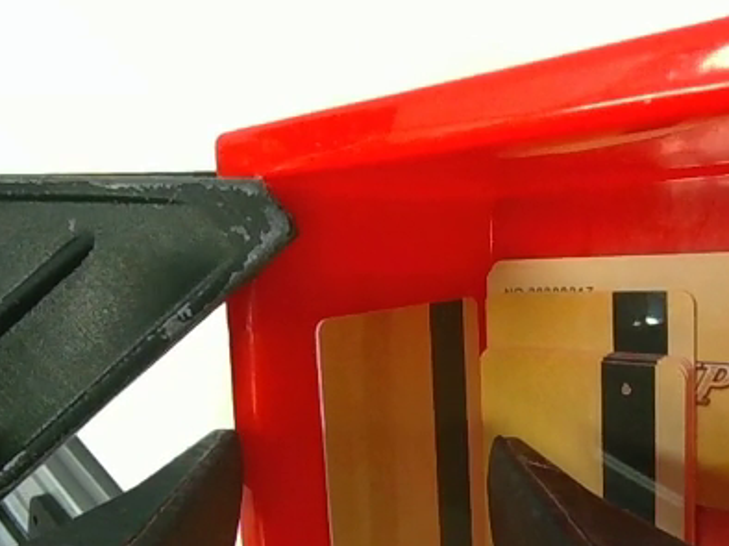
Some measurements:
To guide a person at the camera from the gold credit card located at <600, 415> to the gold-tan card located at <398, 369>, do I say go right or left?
left

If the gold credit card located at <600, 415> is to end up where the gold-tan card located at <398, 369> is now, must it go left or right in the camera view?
left

